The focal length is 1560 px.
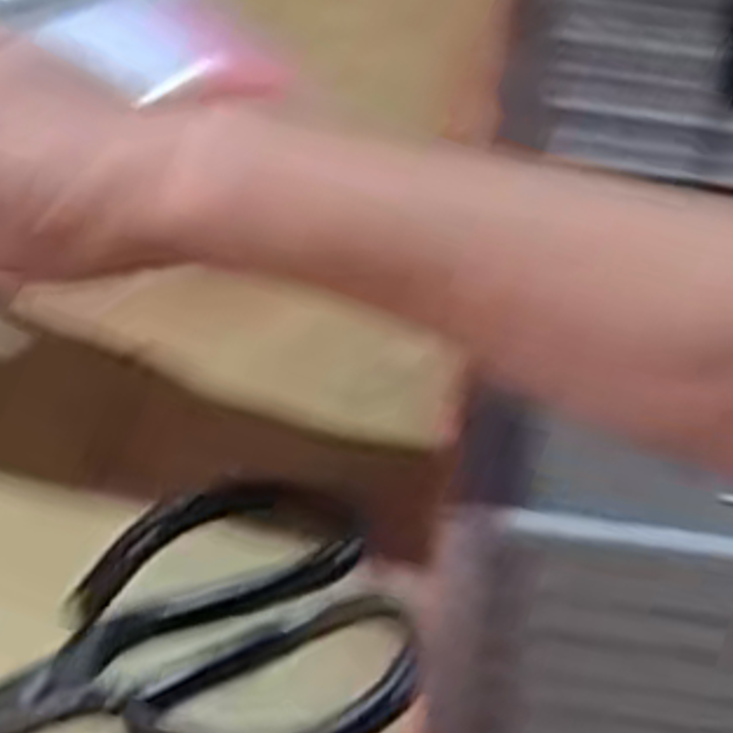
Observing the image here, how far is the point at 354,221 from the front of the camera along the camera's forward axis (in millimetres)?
473

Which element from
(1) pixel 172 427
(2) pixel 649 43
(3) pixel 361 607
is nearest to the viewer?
(3) pixel 361 607

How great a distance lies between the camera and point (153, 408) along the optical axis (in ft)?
1.961

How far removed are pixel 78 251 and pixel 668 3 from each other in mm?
1456

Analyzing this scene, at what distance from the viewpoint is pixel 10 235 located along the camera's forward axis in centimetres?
50.7

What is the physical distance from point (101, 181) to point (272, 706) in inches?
6.70

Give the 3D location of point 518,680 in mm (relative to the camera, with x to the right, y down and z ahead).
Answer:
(119, 246, 1212)

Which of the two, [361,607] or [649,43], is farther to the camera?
[649,43]

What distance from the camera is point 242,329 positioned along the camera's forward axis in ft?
1.977

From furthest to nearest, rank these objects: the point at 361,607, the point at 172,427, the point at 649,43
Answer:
the point at 649,43
the point at 172,427
the point at 361,607

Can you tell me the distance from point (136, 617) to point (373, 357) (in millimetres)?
144

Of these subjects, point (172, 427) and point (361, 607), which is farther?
point (172, 427)

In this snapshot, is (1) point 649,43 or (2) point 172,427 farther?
(1) point 649,43

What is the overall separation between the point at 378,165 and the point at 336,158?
0.014 metres

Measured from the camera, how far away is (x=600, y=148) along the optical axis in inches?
76.98

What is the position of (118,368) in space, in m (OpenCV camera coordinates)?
(-0.093, 0.001, 0.600)

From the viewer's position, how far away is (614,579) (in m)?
1.136

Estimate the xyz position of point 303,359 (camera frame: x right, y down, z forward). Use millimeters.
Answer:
(-24, -3, 596)

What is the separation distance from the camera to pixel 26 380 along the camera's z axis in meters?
0.595

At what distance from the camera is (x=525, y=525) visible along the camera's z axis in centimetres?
111.3

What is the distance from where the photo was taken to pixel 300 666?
1.588 ft

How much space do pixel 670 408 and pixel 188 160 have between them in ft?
0.552
